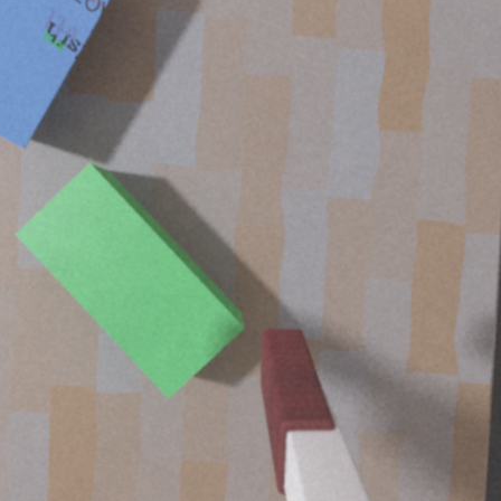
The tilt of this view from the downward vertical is 6 degrees.
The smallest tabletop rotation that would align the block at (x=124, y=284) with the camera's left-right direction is 47 degrees.
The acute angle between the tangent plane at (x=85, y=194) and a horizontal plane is 0 degrees.
